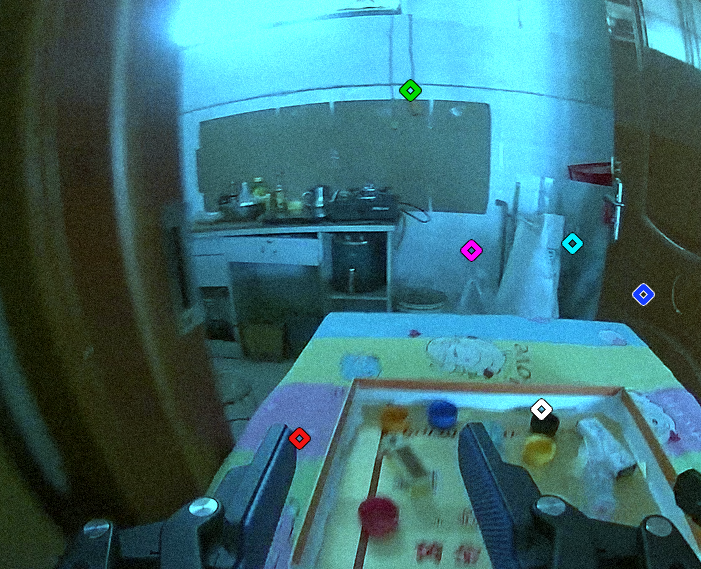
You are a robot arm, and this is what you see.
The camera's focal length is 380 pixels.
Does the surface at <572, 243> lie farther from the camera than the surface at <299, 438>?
yes

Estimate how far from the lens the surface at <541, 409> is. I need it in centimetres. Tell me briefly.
Looks like 35.0 cm.

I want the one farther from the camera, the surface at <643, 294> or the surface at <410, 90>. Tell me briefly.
The surface at <410, 90>, by depth.

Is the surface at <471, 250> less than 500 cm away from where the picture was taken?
yes

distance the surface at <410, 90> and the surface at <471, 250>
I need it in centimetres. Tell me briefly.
About 99.7 cm.

